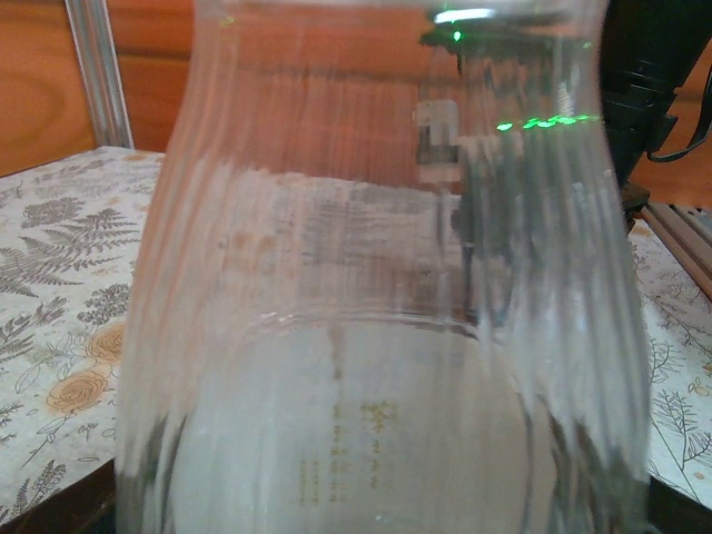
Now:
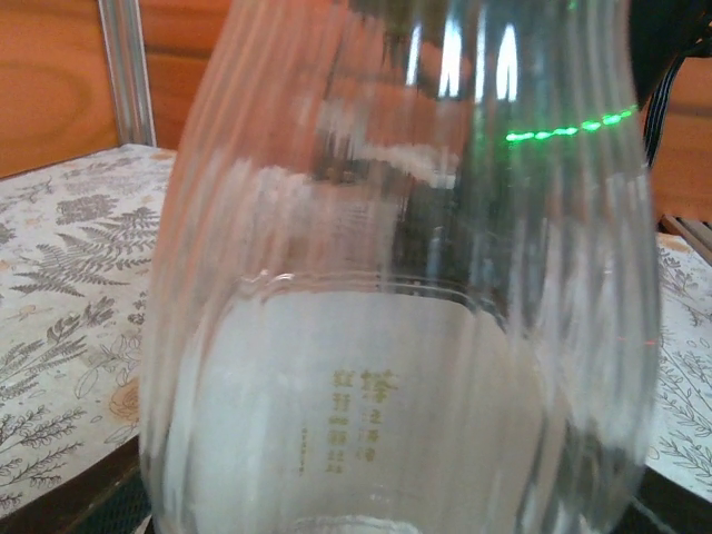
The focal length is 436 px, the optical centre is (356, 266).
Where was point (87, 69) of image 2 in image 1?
[59, 74]
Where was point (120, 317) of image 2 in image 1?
[70, 316]
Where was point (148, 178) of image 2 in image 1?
[118, 179]
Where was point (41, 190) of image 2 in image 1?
[11, 195]
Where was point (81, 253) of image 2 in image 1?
[41, 255]
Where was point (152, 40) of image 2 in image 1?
[123, 43]
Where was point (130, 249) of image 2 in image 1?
[90, 250]
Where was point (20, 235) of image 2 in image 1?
out of view
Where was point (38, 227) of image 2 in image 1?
[3, 231]
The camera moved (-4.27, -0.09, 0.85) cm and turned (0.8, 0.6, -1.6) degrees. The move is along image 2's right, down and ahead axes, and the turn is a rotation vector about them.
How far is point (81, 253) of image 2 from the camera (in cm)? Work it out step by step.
In image 1: (41, 255)
Lens distortion: small
Corrected for the turn = (41, 255) rotated by (-0.8, -0.6, 1.6) degrees = (34, 252)
Parallax in x = 34 - 81 = -47 px
Pixels from centre = 34 - 356 = -322 px
Depth = (focal length * move right - pixels from centre * move ahead) / parallax = (436 * (-4.27) - (-322) * 0.85) / (-47) = (-1861.72 - (-273.7)) / (-47) = -1588.02 / (-47) = 33.8 cm
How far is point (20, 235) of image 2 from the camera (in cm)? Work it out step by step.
In image 1: out of view, so can't triangulate
Depth ~ 34.6 cm
